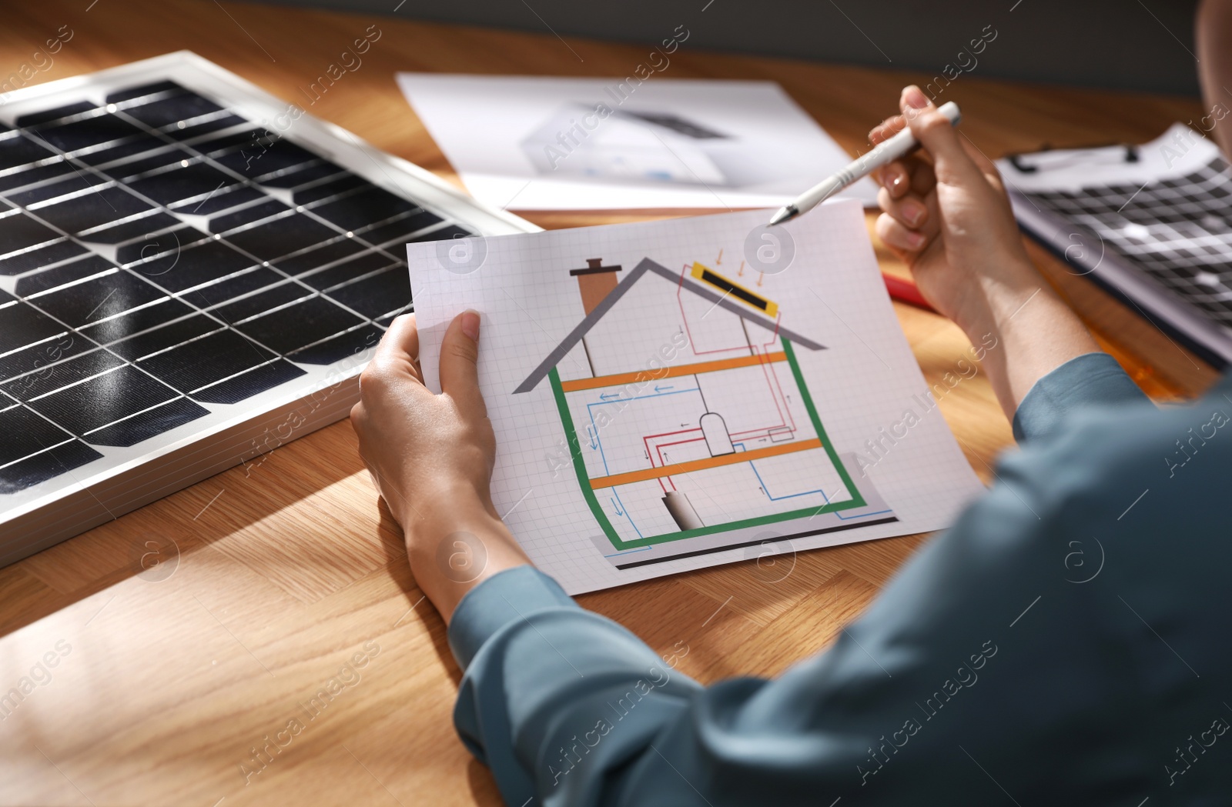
Measure the width of the white pen at pixel (859, 168) from the image. Round it. Write numbers in words.
one centimetre
Measure the straight-line distance from the white pen at pixel (859, 168) to the shirt cuff at pixel (1073, 394). Round it. Write numbers in words.
eighteen centimetres
Next: overall length of the sheet of graph paper at pixel (694, 392). Round it. Write numbers in words.
twenty-eight centimetres
